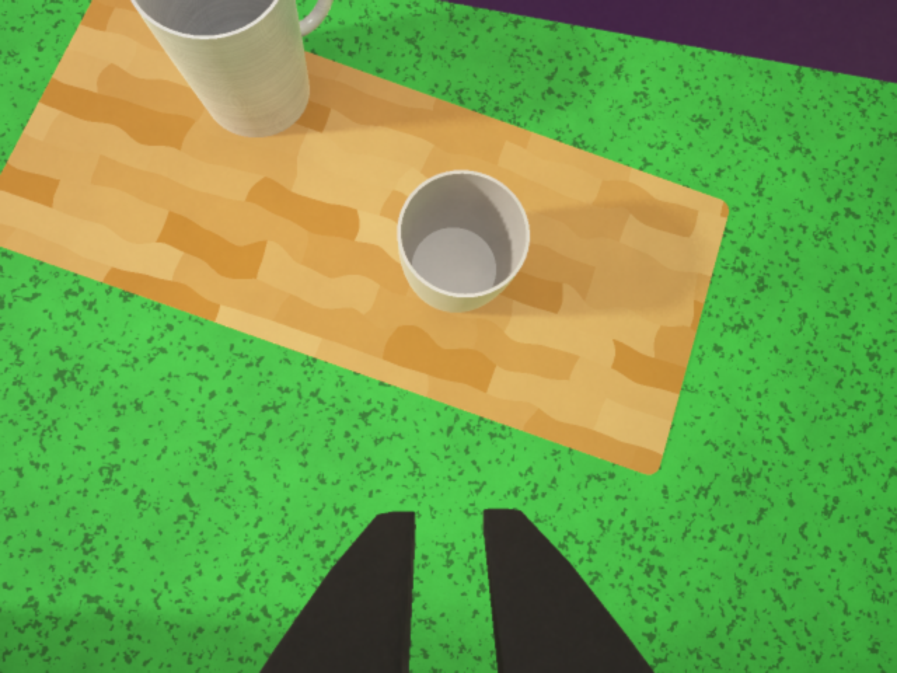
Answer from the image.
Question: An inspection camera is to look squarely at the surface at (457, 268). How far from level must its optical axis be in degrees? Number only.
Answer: 90

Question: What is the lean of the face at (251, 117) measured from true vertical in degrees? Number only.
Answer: 3

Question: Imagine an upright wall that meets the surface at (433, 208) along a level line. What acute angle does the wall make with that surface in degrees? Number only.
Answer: 6

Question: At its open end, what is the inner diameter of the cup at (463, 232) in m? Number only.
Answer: 0.078

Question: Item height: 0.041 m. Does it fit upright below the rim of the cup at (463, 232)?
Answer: yes

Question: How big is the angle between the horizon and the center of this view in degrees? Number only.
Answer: 79

